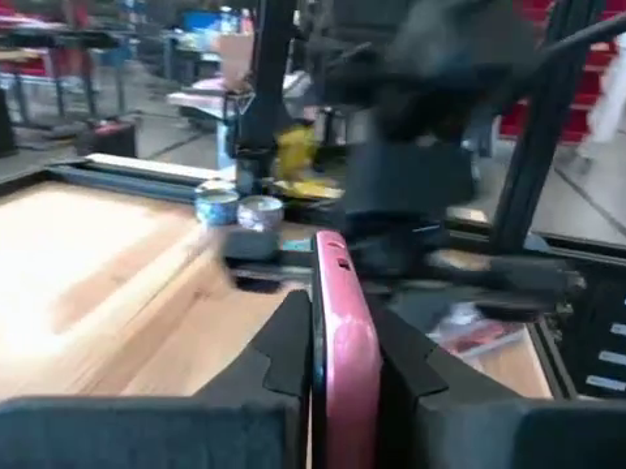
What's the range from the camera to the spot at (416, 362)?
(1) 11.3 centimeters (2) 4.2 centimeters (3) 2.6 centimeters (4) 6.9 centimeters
(4)
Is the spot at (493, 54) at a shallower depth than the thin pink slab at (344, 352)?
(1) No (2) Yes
(1)
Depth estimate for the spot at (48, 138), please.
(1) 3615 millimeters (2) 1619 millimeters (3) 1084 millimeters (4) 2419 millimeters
(1)
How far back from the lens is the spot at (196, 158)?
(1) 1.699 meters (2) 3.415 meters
(2)
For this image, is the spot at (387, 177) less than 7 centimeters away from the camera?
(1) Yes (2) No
(2)
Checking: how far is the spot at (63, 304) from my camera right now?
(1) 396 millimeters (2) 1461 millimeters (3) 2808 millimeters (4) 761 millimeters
(1)
